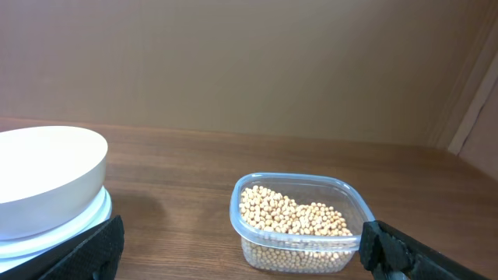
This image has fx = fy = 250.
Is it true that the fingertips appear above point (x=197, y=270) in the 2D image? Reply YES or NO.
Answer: YES
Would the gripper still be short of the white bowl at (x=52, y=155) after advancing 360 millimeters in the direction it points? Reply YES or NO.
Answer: NO
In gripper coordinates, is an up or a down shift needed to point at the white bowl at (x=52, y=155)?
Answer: down
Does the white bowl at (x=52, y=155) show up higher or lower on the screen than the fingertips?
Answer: higher
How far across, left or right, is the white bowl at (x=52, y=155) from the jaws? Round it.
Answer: 0.27 meters left
